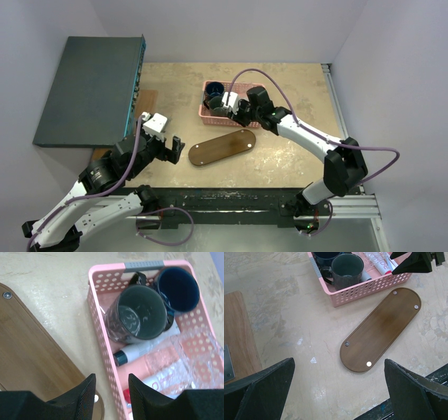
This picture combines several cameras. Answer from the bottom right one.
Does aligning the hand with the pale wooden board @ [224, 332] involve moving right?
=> No
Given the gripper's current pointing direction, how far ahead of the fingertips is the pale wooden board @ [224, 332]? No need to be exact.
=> The pale wooden board @ [224, 332] is 8 in ahead.
